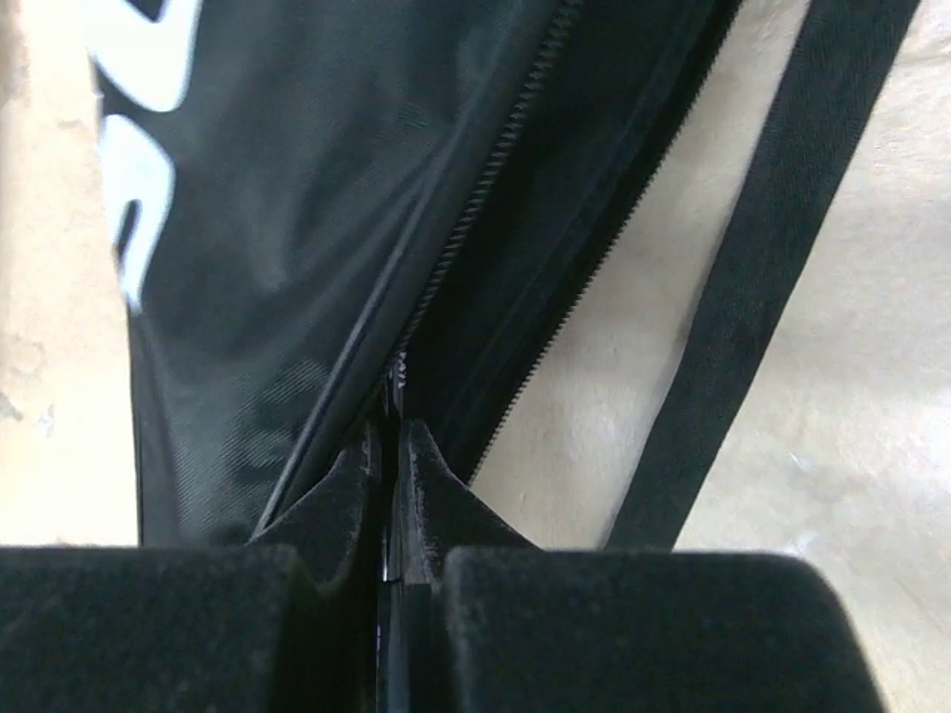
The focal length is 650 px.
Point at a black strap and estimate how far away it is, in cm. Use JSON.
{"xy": [852, 33], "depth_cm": 13.9}
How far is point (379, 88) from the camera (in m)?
0.118
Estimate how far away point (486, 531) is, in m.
0.084
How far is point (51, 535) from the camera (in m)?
0.379
